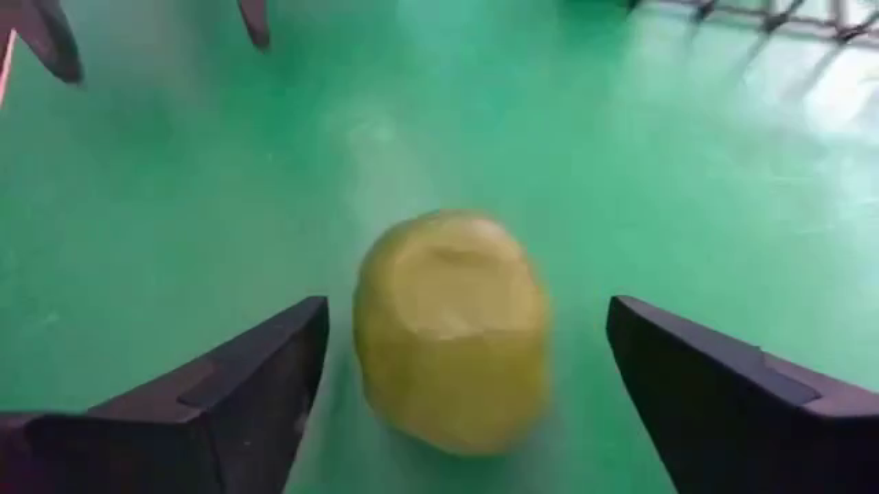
lateral offset of the yellow-green lime @ <453, 330> from the gripper fingers?
Left: 0.8 centimeters
Please tell me the depth of the yellow-green lime @ <453, 330> as seen from the camera.
Roughly 8.4 centimeters
